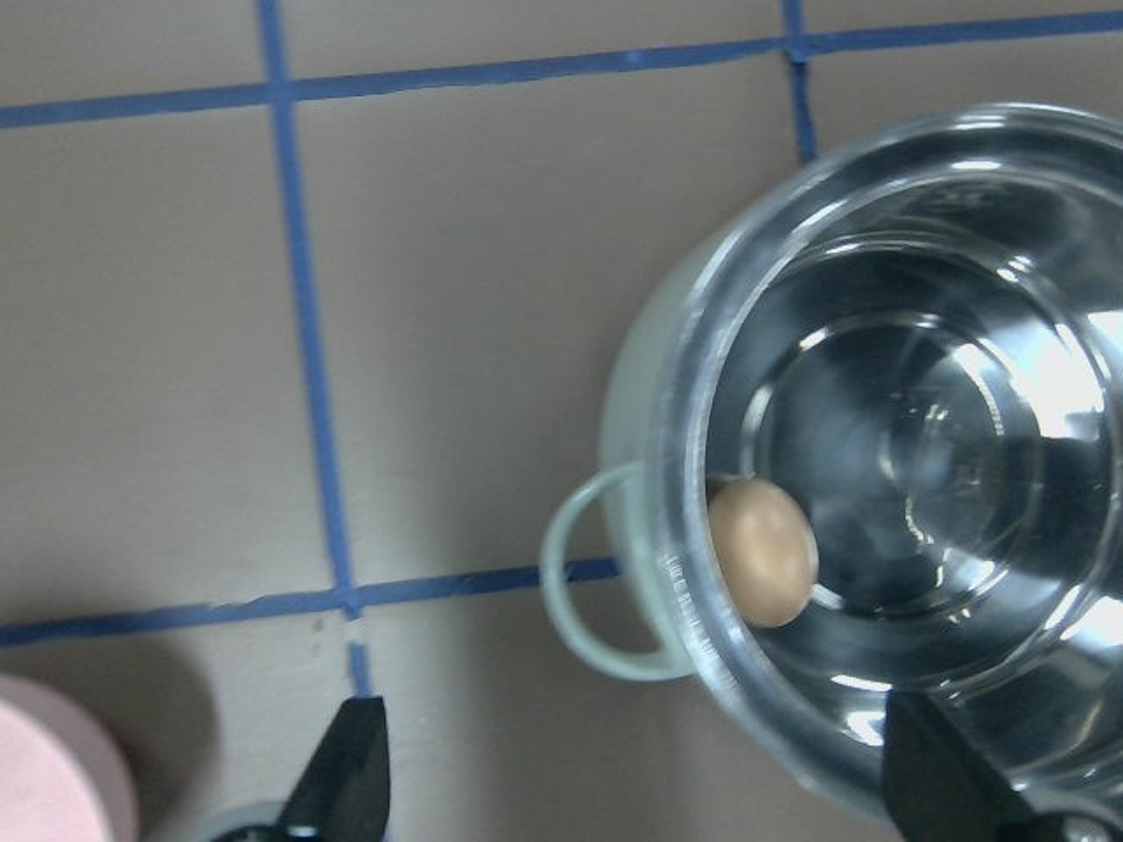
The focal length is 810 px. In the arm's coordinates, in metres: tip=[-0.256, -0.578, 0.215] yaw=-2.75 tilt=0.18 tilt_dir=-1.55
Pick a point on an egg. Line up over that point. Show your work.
Egg: at (762, 534)
Going straight down, the gripper lands at: (586, 615)
Offset right in the picture ~ 0.072 m
Offset up in the picture ~ 0.021 m
Picture right, in the arm's axes = (cos(yaw), sin(yaw)) = (cos(-2.75), sin(-2.75)) = (-0.924, -0.382)
Picture up, in the arm's axes = (-sin(yaw), cos(yaw)) = (0.382, -0.924)
Move = offset right * picture right + offset up * picture up = 0.072 * (-0.924, -0.382) + 0.021 * (0.382, -0.924) = (-0.059, -0.047) m
Goal = tip + move = (-0.256, -0.578) + (-0.059, -0.047) = (-0.315, -0.625) m
Distance to move = sqrt((-0.059)**2 + (-0.047)**2) = 0.075 m
Lined up already (within 0.02 m)? 0.075 >= 0.02, so no
